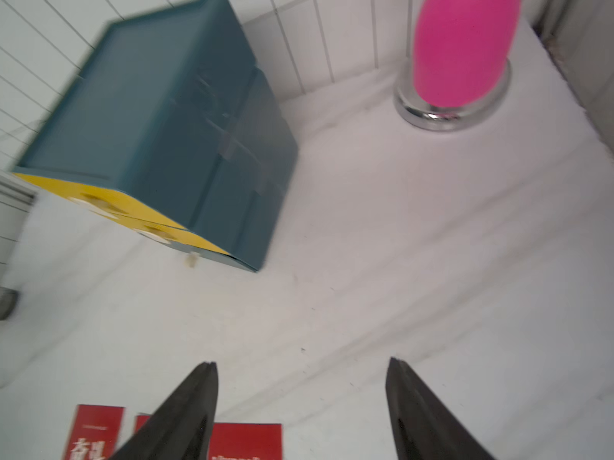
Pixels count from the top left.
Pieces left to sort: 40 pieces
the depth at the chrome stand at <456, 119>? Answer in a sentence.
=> The range from the camera to the chrome stand at <456, 119> is 35.9 cm.
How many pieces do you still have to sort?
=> I still have 40 pieces left to sort.
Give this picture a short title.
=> Marbled countertop seen from above
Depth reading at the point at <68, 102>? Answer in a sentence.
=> Looking through the camera, the point at <68, 102> is about 26.8 cm away.
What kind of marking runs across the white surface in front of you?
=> Soft grey marble-like veins
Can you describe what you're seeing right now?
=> I see a pale veined surface with blue-grey and yellow box-like objects, a bright pink item on a shiny metal base, some flat red pieces, and two dark gripper fingers at the bottom edge.
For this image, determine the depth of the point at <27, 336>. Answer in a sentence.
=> The estimated depth of the point at <27, 336> from the camera is 48.9 cm.
